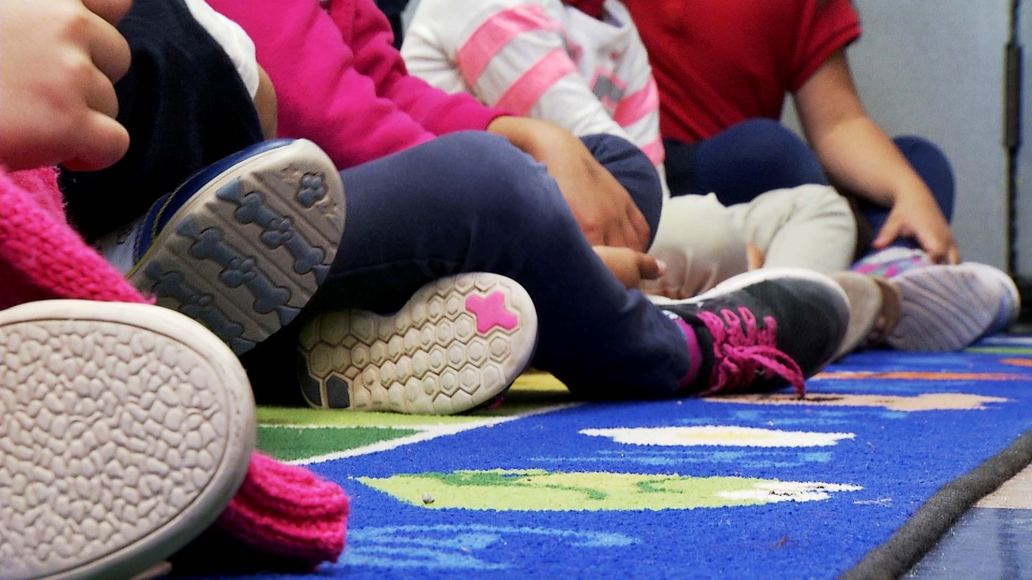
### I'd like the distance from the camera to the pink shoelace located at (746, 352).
1.306 m

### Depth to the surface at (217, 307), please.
1.012 m

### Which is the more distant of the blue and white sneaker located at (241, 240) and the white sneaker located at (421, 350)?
the white sneaker

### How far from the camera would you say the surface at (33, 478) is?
0.668 m

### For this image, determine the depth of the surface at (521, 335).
1.139 m

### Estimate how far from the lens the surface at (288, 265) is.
1.001 m

